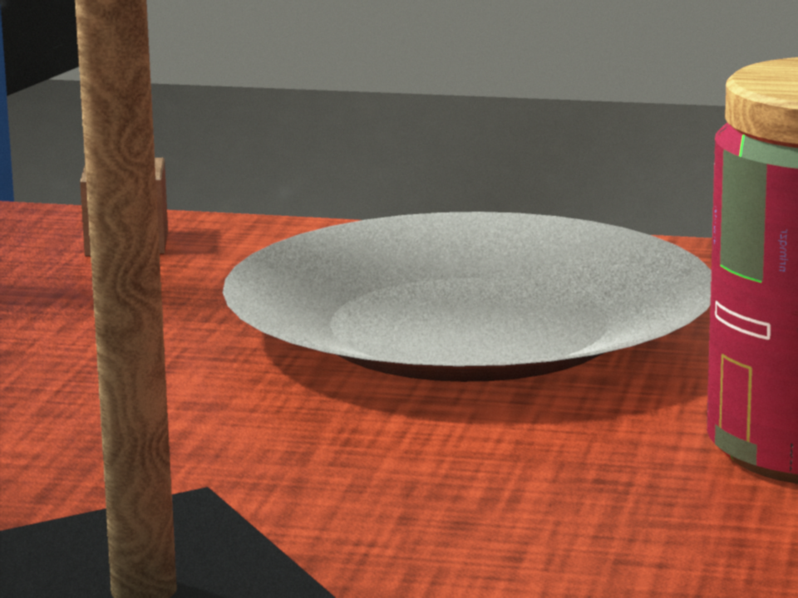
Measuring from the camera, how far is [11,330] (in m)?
0.916

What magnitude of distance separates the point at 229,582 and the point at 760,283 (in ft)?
0.659

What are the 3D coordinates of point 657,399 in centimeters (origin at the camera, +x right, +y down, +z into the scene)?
(9.3, 3.6, 83.4)

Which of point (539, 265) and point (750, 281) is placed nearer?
point (750, 281)

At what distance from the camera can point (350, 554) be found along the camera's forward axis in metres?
0.713

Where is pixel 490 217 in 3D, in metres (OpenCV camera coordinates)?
(0.039, -0.035, 0.987)

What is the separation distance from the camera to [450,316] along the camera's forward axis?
0.912 m

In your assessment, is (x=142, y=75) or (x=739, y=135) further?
(x=739, y=135)

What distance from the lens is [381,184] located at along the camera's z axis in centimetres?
456.1

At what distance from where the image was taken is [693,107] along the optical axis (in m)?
5.119

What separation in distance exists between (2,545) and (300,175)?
3962 mm

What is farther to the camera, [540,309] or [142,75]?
[540,309]

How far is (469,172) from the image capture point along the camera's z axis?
15.219 ft

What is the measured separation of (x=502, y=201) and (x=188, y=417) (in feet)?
11.908

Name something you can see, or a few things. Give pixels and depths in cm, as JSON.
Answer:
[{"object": "plate", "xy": [469, 292], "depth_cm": 94.0}]

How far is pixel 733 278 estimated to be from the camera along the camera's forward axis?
0.749 meters

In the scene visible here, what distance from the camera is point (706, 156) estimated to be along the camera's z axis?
4724 mm

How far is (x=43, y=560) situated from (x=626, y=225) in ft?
11.940
